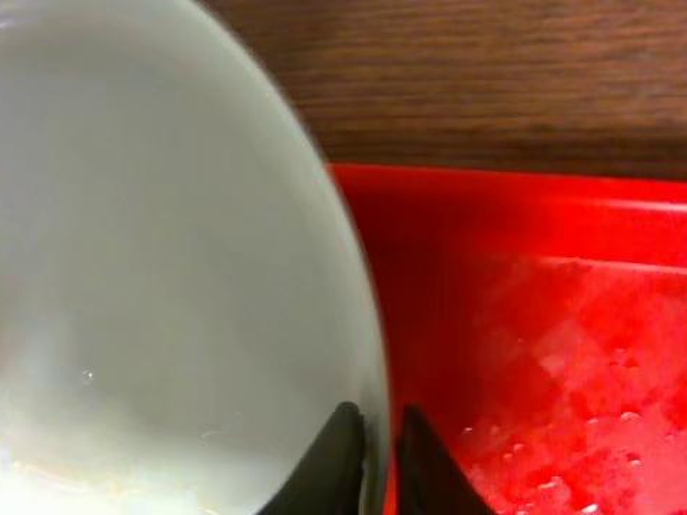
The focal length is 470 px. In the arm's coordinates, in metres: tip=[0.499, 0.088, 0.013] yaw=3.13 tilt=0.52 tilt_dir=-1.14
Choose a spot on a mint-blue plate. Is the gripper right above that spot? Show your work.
Mint-blue plate: pixel (109, 259)
Where the gripper would land: (394, 402)
Error right in the picture ≈ -0.067 m
Error up in the picture ≈ 0.033 m
Picture right, in the arm's axes = (cos(yaw), sin(yaw)) = (cos(3.13), sin(3.13)) = (-1.000, 0.012)
Picture up, in the arm's axes = (-sin(yaw), cos(yaw)) = (-0.012, -1.000)
Move = error right × picture right + error up × picture up = -0.067 × (-1.000, 0.012) + 0.033 × (-0.012, -1.000) = (0.067, -0.034) m
New position = tip + move = (0.499, 0.088) + (0.067, -0.034) = (0.566, 0.054) m
Length of the move = √(0.067² + (-0.034)²) = 0.075 m
Lined up (within 0.02 m)? 0.075 ≥ 0.02, so no
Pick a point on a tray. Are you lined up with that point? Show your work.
Tray: pixel (610, 315)
Where the gripper would land: (394, 402)
Error right in the picture ≈ 0.048 m
Error up in the picture ≈ 0.023 m
Picture right, in the arm's axes = (cos(yaw), sin(yaw)) = (cos(3.13), sin(3.13)) = (-1.000, 0.012)
Picture up, in the arm's axes = (-sin(yaw), cos(yaw)) = (-0.012, -1.000)
Move = error right × picture right + error up × picture up = 0.048 × (-1.000, 0.012) + 0.023 × (-0.012, -1.000) = (-0.048, -0.022) m
New position = tip + move = (0.499, 0.088) + (-0.048, -0.022) = (0.451, 0.066) m
Length of the move = √((-0.048)² + (-0.022)²) = 0.053 m
Lined up (within 0.02 m)? 0.053 ≥ 0.02, so no
